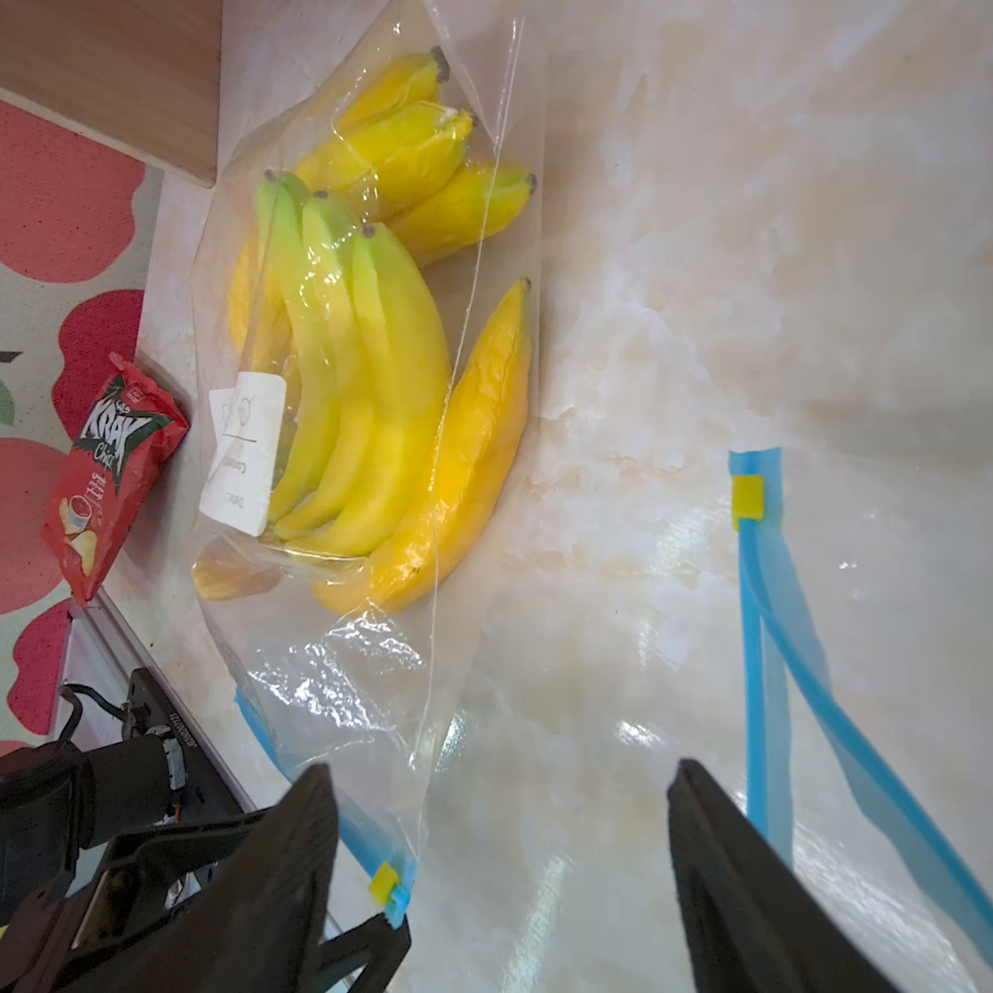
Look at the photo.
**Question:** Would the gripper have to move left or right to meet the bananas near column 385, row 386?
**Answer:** Left.

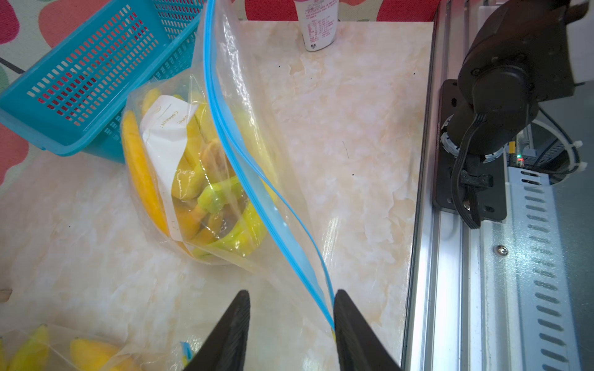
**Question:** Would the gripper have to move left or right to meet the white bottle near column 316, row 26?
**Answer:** Right.

